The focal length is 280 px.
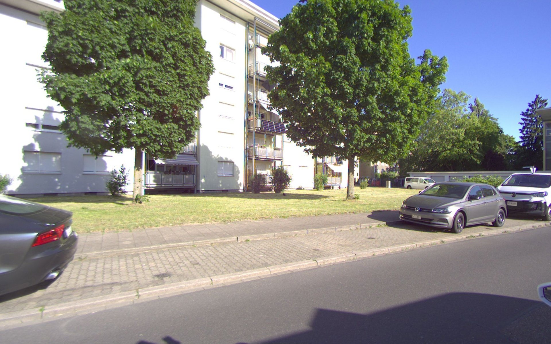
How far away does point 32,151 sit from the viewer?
18847 mm

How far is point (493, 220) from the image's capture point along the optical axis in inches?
372

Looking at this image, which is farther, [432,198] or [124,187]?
[124,187]

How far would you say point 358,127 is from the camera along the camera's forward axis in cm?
1259

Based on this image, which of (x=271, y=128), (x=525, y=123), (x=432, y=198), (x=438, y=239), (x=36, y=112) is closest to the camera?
(x=438, y=239)

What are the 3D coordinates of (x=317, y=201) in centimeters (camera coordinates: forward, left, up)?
(1499, -210, -138)

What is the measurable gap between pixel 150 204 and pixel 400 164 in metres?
64.6

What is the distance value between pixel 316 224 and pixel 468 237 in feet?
13.4

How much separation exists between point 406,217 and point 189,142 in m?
9.87

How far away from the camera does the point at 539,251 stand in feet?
20.2

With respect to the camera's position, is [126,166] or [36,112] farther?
[126,166]

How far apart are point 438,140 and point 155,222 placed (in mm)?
55682

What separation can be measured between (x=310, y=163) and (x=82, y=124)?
30.7m

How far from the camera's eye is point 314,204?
12913 millimetres

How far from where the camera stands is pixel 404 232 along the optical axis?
811 cm

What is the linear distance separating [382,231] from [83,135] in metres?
10.8

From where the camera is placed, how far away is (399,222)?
9545mm

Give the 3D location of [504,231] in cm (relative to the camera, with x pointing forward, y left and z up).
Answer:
(878, -706, -171)

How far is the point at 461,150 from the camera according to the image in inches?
1905

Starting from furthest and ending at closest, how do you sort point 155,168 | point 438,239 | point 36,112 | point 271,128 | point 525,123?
1. point 525,123
2. point 271,128
3. point 155,168
4. point 36,112
5. point 438,239

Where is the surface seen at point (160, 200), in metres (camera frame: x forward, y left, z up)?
(14.15, 5.86, -1.28)

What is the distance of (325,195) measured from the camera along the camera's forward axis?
19.2 metres

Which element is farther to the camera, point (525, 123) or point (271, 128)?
point (525, 123)
